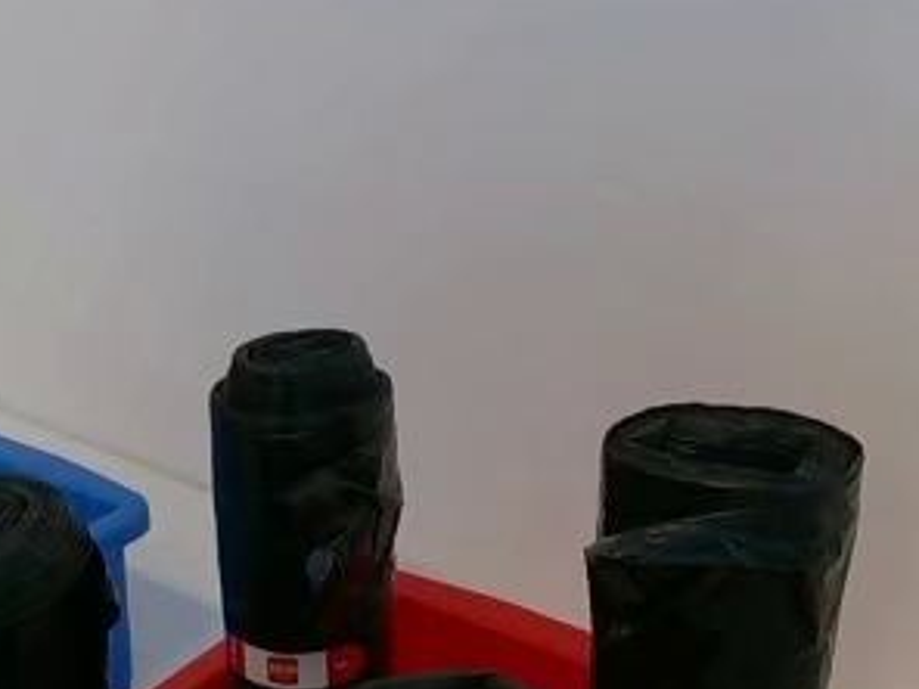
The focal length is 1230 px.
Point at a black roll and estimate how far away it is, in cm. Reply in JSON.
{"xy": [718, 560], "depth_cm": 21.0}
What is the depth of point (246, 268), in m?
0.489
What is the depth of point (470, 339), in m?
0.438
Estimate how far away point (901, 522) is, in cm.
36.9
